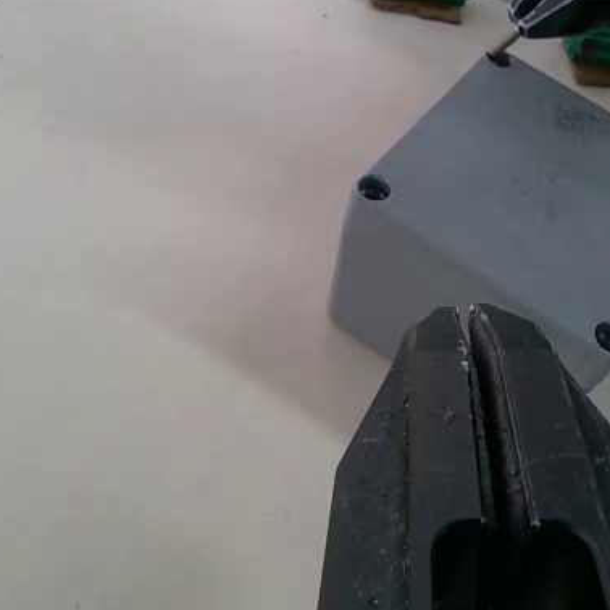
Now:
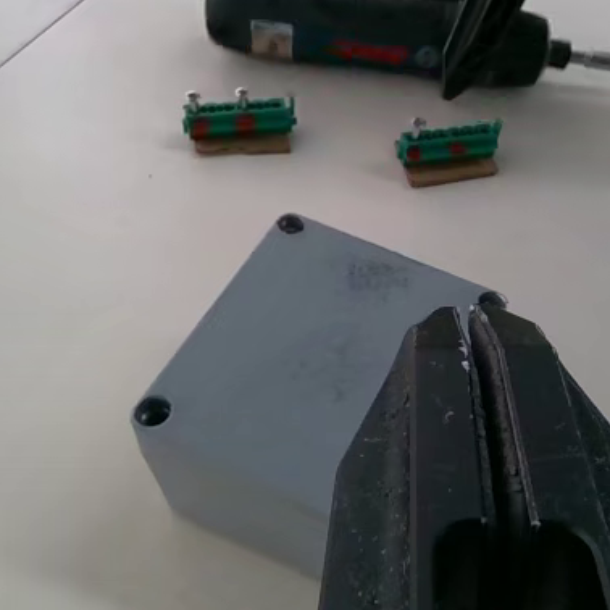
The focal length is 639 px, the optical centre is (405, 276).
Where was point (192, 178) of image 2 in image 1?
[366, 25]
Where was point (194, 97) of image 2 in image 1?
out of view
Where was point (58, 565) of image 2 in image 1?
[224, 335]
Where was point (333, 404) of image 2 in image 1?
[542, 221]
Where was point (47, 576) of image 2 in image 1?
[213, 342]
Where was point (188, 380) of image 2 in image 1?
[404, 171]
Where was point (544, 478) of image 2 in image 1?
on the gripper
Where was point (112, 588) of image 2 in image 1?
[271, 366]
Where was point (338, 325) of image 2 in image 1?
[546, 156]
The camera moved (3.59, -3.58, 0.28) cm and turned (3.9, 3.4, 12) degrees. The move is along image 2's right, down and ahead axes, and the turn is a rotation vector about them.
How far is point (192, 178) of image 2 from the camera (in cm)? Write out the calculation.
In image 1: (366, 25)
Lens distortion: small
Without the rotation = (366, 25) rotated by (-3.9, -3.4, -12) degrees = (283, 89)
Disparity in x = 283 − 192 = 91 px
Pixels from centre = 283 − 405 = -122 px
Depth = (focal length × move right − pixels from centre × move ahead) ÷ disparity = (639 × 3.59 − (-122) × 0.28) ÷ 91 = (2294.01 − (-34.16)) ÷ 91 = 2328.17 ÷ 91 = 25.6 cm
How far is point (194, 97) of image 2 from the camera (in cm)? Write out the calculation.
In image 1: out of view, so can't triangulate
Depth by eye ≈ 25.2 cm
